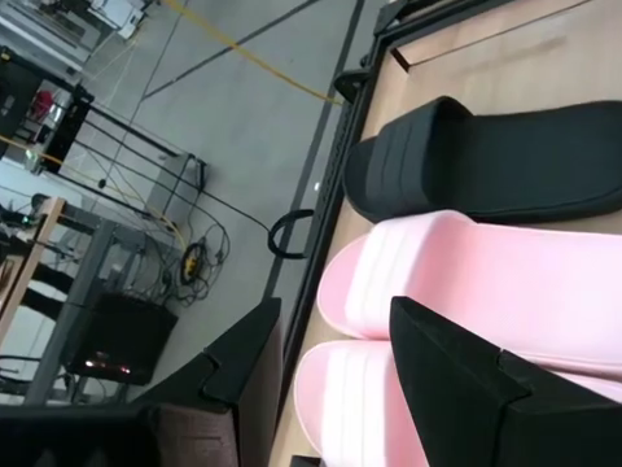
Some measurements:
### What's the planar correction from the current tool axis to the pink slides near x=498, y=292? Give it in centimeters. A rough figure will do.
It's 12 centimeters to the right and 7 centimeters down in the gripper's frame.

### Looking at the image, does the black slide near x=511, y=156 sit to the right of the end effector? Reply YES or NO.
YES.

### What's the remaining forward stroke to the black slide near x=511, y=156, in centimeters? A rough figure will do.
I'd say 21 centimeters.

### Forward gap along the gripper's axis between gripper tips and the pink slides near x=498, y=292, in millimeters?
Roughly 139 millimeters.

